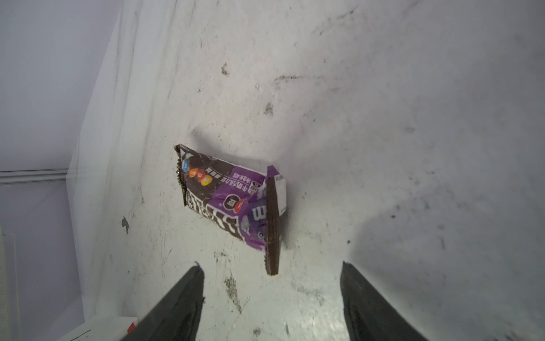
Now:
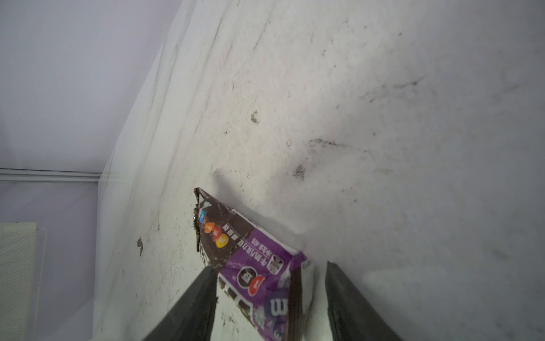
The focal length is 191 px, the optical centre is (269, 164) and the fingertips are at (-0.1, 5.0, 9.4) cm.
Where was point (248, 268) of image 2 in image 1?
[232, 195]
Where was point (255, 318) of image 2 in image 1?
[241, 226]
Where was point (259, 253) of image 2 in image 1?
[240, 182]
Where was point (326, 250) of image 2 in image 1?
[294, 166]
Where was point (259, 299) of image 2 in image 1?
[243, 211]
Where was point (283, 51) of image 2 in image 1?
[244, 2]
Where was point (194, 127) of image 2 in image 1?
[166, 93]
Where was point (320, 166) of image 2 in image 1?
[284, 99]
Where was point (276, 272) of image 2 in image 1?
[256, 191]
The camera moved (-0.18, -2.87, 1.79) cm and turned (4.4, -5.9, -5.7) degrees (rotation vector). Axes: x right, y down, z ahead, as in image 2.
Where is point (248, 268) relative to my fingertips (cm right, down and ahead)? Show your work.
Match in image 1: (232, 195)
Lens distortion: small, but non-square pixels can throw off triangulation
Depth by eye ≈ 11.1 cm
Right of the camera ≈ -1.2 cm
Down from the camera ≈ 5.6 cm
From the fingertips = (right, down, depth) - fingertips = (-1.2, 5.6, 11.1) - (-0.1, 5.0, 9.4) = (-1.1, 0.6, 1.7) cm
Between the fingers? maybe
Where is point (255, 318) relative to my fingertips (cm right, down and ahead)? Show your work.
Match in image 1: (241, 226)
Lens distortion: small
With the camera's turn undone = (241, 226) rotated by (-4.4, 5.9, 5.7) degrees = (254, 240)
Disparity in y = 240 - 318 = -78 px
Pixels from centre = 240 - 164 = 76 px
Depth = (focal length * move down - pixels from centre * move ahead) / disparity = (191 * (-2.87) - 76 * 1.79) / (-78) = (-548.17 - 136.04) / (-78) = -684.21 / (-78) = 8.8 cm
Right of the camera ≈ -0.6 cm
Down from the camera ≈ 6.6 cm
From the fingertips = (right, down, depth) - fingertips = (-0.6, 6.6, 8.8) - (-0.1, 5.0, 9.4) = (-0.5, 1.6, -0.6) cm
Between the fingers? maybe
